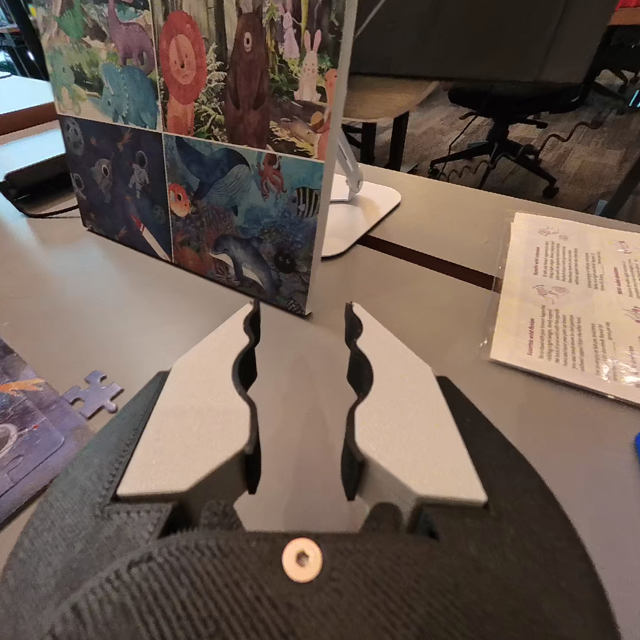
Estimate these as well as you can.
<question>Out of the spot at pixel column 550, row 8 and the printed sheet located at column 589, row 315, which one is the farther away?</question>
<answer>The printed sheet located at column 589, row 315.</answer>
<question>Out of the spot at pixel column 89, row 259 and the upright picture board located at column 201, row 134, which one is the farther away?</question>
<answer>The spot at pixel column 89, row 259.</answer>
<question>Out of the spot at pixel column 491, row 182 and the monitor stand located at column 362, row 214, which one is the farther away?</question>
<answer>The spot at pixel column 491, row 182.</answer>
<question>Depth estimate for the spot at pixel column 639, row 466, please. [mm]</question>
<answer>Roughly 179 mm.</answer>
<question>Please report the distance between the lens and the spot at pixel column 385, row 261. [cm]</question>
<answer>Roughly 31.3 cm.</answer>
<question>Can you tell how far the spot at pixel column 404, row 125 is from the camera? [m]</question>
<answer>Roughly 1.810 m.</answer>
